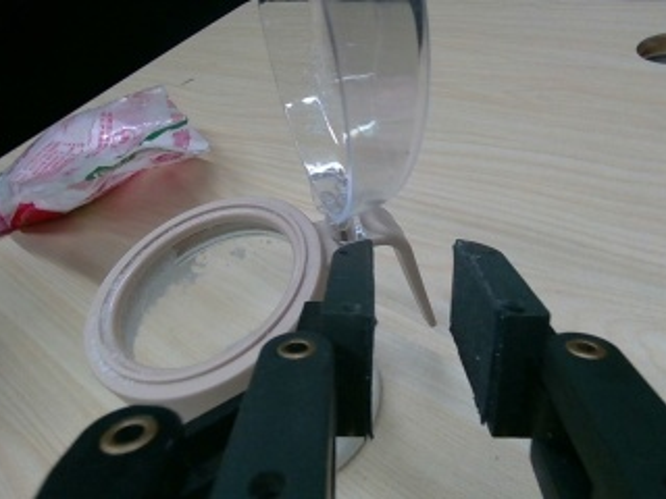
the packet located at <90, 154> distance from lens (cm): 36
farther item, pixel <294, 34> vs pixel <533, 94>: pixel <533, 94>
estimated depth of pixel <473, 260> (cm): 9
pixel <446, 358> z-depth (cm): 20
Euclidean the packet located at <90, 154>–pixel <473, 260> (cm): 35
